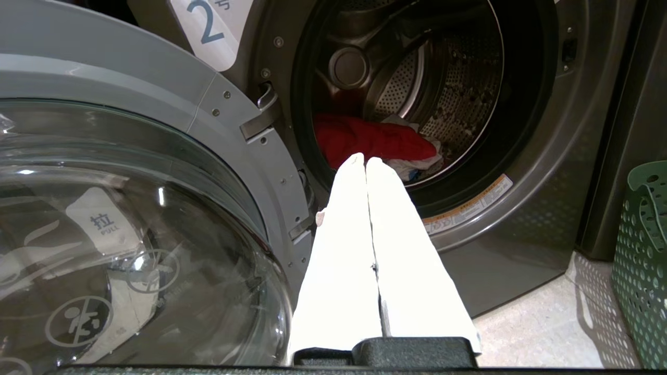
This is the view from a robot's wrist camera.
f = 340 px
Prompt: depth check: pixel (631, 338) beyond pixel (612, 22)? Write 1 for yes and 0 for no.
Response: 1

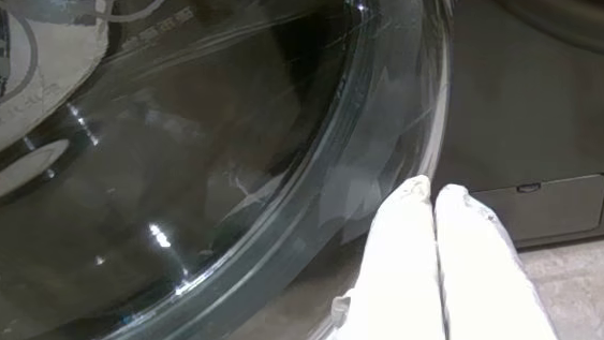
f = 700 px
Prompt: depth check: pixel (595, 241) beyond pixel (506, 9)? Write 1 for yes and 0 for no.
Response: 1

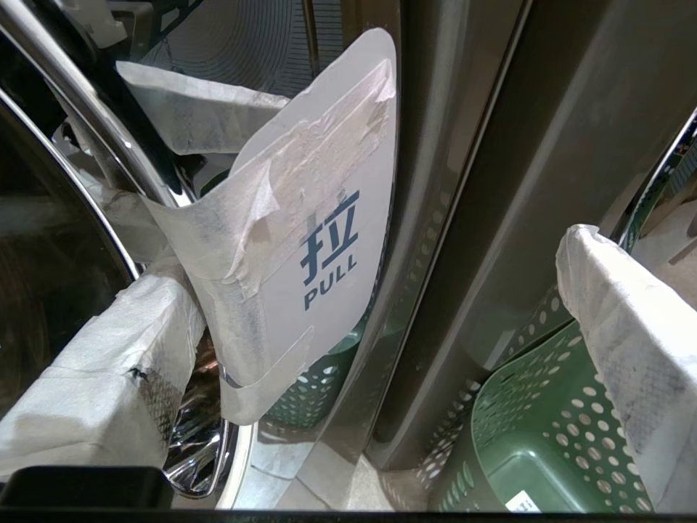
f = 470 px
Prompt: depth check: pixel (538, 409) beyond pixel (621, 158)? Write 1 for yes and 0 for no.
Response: 1

